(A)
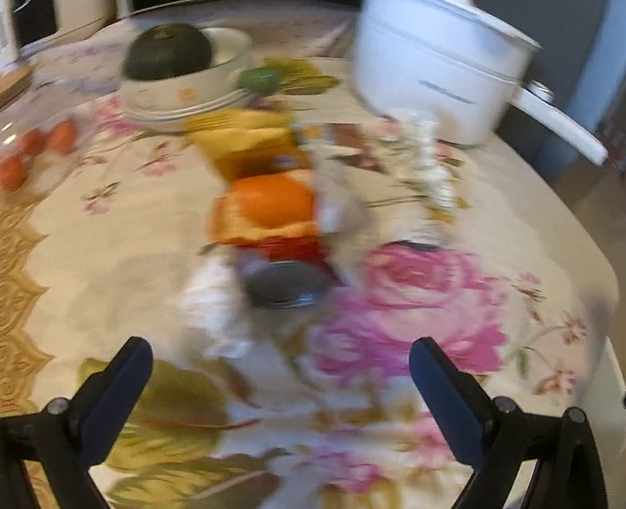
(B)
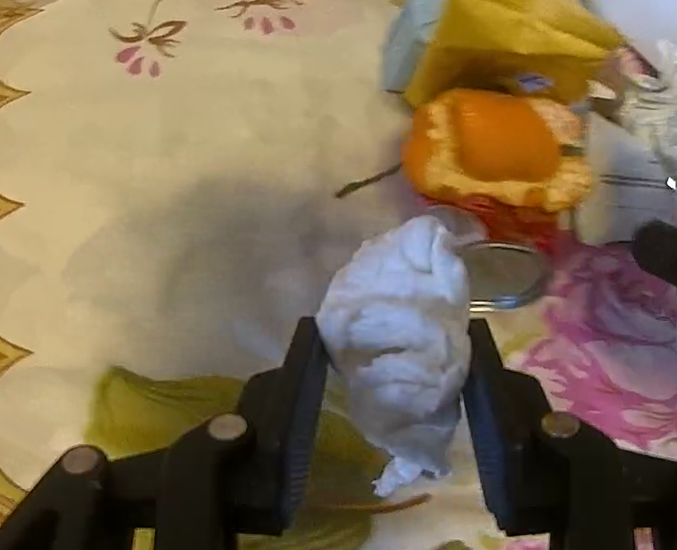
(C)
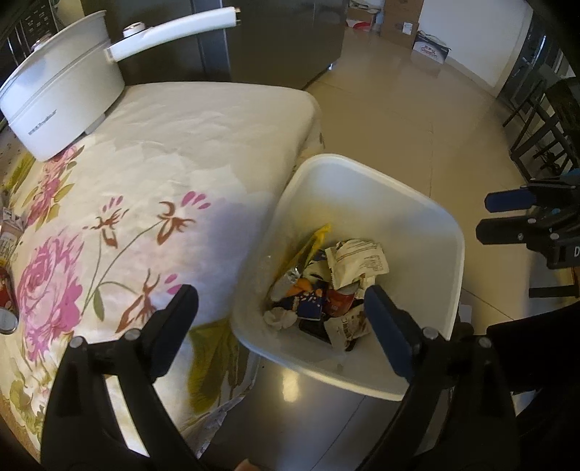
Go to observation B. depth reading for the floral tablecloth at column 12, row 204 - 7 inches
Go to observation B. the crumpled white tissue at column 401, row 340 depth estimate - 4 inches
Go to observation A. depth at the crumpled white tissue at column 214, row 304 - 6 inches
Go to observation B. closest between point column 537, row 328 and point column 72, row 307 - Point column 72, row 307
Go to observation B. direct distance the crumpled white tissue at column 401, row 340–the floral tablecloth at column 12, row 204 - 7 inches
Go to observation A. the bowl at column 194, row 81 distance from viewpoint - 9 inches
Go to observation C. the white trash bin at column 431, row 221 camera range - 9 inches
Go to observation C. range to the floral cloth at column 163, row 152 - 7 inches
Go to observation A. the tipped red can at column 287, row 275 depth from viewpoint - 7 inches
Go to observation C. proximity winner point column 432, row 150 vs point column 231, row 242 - Point column 231, row 242
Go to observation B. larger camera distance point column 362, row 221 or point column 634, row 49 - Point column 634, row 49
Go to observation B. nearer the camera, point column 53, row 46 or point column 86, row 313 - Point column 86, row 313
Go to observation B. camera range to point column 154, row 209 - 7 inches
